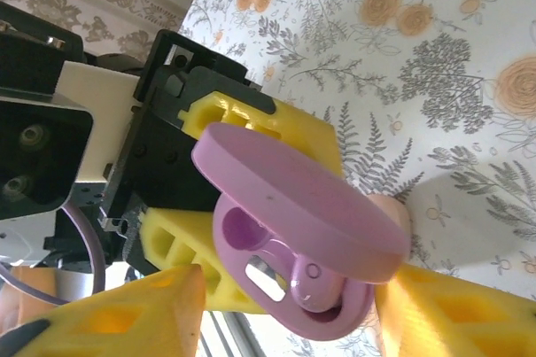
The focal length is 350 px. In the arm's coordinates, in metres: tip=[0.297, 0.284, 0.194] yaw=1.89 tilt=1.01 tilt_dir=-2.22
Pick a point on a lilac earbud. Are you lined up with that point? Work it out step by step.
Lilac earbud: pixel (315, 285)
Spot straight below the gripper: (300, 278)
Gap right in the picture ≈ 0.003 m
Gap up in the picture ≈ -0.002 m
Picture right, in the arm's axes = (cos(yaw), sin(yaw)) = (cos(1.89), sin(1.89)) = (-0.314, 0.949)
Picture up, in the arm's axes = (-sin(yaw), cos(yaw)) = (-0.949, -0.314)
Move = gap right × picture right + gap up × picture up = 0.003 × (-0.314, 0.949) + (-0.002) × (-0.949, -0.314) = (0.001, 0.003) m
Target = tip + move = (0.297, 0.284) + (0.001, 0.003) = (0.298, 0.287) m
Distance to move = √(0.001² + 0.003²) = 0.003 m
Lined up (within 0.02 m)? 0.003 < 0.02, so yes
